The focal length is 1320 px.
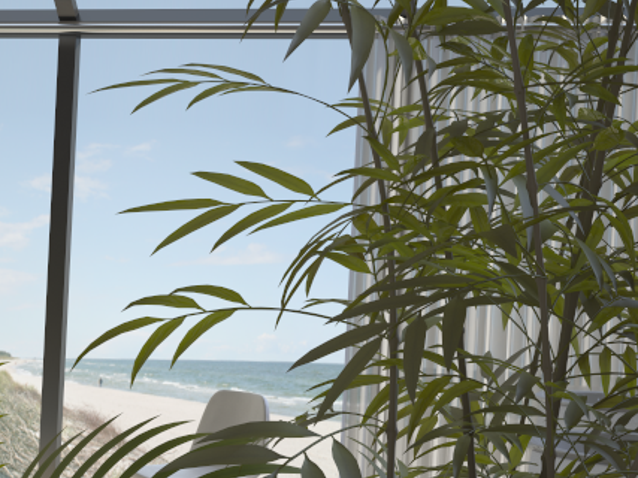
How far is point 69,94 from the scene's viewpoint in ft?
17.6

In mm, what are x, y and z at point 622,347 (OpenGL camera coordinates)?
(1075, -388, -4819)

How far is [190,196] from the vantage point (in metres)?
15.5

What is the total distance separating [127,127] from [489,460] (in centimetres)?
1432

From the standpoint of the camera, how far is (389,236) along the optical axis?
123 cm

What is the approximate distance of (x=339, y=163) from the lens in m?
15.6

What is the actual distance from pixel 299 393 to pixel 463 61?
14.3m

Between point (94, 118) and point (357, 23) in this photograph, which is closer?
point (357, 23)

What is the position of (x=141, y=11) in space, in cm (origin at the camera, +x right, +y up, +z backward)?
(-72, 92, -535)

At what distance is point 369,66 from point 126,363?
10871mm

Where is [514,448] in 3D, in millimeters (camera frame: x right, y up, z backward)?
(207, -224, -1426)

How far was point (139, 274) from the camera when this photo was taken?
1546 centimetres

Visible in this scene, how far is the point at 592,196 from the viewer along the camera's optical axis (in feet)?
4.44

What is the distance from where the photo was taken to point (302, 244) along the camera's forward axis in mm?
15561

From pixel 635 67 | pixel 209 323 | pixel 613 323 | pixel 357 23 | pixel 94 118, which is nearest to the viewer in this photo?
pixel 357 23

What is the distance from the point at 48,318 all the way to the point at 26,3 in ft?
34.6

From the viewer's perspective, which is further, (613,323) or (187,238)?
(187,238)

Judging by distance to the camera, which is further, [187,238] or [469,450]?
[187,238]

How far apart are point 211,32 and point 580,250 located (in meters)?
3.93

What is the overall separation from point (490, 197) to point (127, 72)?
48.0 ft

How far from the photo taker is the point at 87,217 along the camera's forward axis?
15346 mm

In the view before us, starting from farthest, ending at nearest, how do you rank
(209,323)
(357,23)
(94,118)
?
(94,118) → (209,323) → (357,23)

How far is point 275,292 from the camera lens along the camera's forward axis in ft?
51.0
